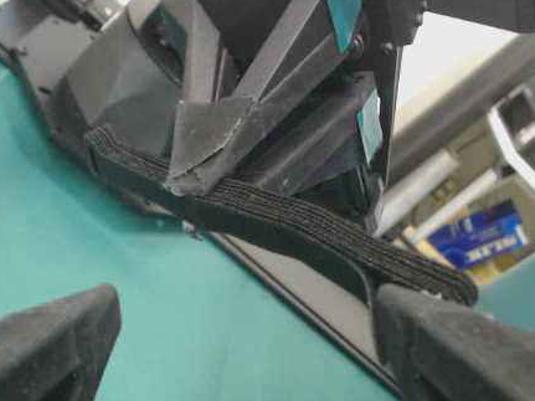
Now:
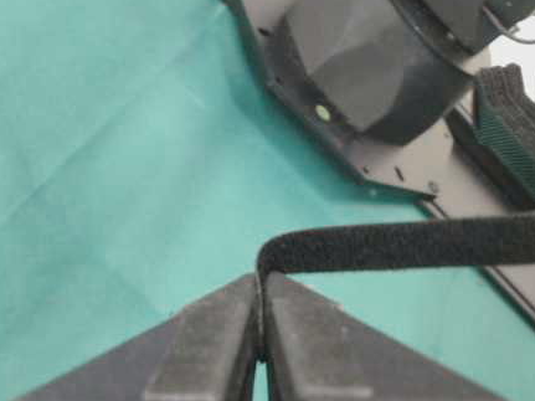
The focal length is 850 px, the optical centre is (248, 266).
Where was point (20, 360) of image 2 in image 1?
out of view
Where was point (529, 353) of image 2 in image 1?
[315, 354]
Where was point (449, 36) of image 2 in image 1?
hidden
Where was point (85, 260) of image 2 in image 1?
out of view
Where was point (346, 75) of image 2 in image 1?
[121, 122]
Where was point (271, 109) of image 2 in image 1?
[56, 156]
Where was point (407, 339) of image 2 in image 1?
[198, 346]
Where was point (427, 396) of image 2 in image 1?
on the gripper
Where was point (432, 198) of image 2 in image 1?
hidden
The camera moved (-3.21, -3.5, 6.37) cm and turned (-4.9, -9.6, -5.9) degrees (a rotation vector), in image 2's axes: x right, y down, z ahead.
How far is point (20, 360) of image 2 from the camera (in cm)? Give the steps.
In image 1: out of view, so can't triangulate
Depth ≈ 30.7 cm
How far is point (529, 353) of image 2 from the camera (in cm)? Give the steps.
In image 1: (315, 354)
Lens distortion: small
With the camera's turn undone = (315, 354) rotated by (4.9, 9.6, 5.9) degrees = (455, 296)
Shift in x = 455 - 529 = -74 px
Pixels from centre = 455 - 248 = 207 px
Depth = (focal length · move right - pixels from centre · move ahead) / shift = (850 · (-3.21) - 207 · 6.37) / (-74) = (-2728.5 - 1318.59) / (-74) = -4047.09 / (-74) = 54.7 cm
